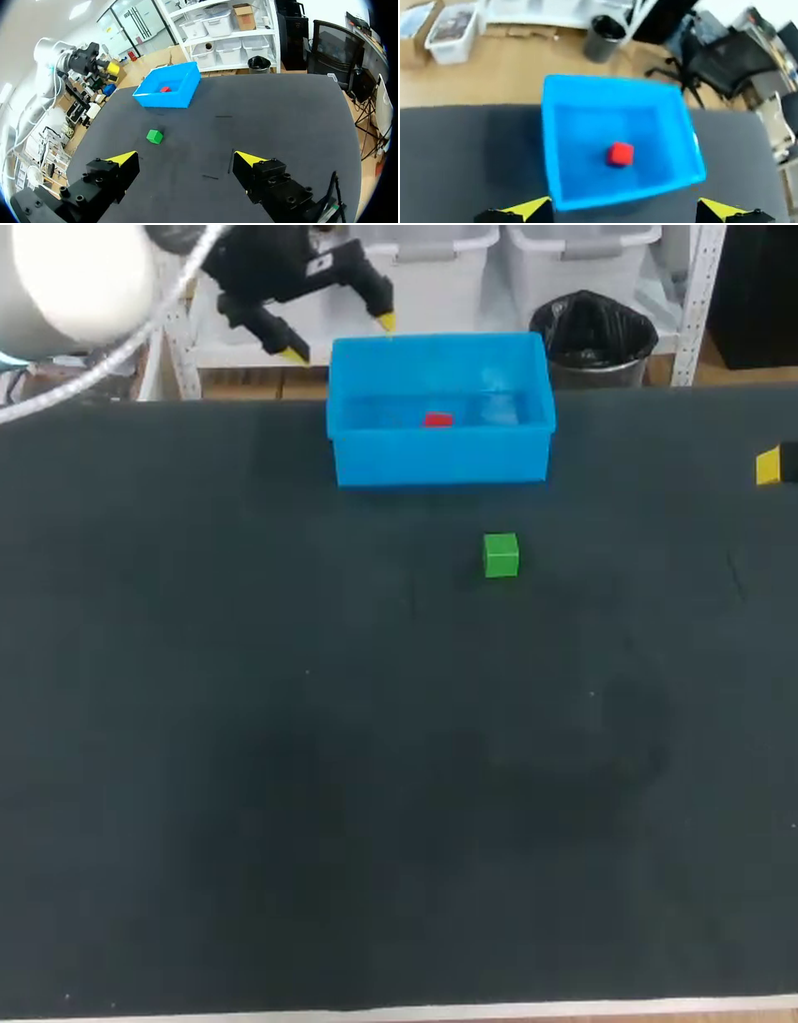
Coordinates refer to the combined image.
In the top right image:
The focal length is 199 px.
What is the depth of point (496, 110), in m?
0.255
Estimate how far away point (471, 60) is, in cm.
93.1
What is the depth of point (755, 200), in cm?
43.9
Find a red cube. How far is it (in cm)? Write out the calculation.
Pixel: (618, 153)
Edge pixels: (608, 154), (633, 154)
Span in pixels = 633 - 608 = 25 px
Actual span ~ 3.7 cm
Distance = focal length * actual span / span in pixels = 199 * 3.7 / 25 = 29.5 cm
